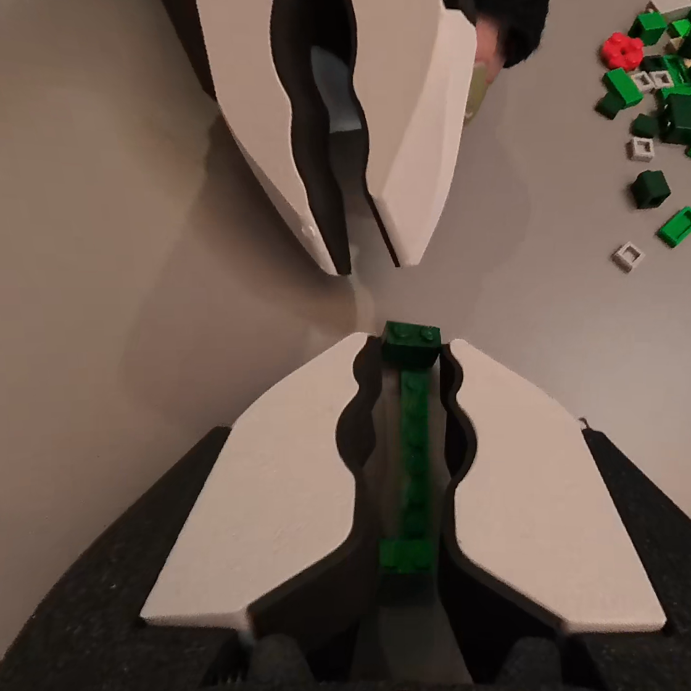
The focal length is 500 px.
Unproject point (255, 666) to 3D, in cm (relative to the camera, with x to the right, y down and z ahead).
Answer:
(-1.0, 3.7, 5.6)

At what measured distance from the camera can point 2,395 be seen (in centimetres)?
15.2

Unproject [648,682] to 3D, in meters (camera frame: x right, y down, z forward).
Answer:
(0.034, 0.038, 0.049)

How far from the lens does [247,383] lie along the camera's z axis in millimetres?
151

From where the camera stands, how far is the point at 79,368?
0.155 meters

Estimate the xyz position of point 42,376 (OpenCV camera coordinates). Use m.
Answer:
(-0.084, 0.010, 0.154)

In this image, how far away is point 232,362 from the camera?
154 millimetres

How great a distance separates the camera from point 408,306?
6.24 inches

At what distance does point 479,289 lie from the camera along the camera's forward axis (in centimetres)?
16.0

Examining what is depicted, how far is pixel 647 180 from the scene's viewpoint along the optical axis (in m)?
0.163

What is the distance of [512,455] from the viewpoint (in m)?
0.083

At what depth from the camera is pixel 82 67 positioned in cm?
19.5
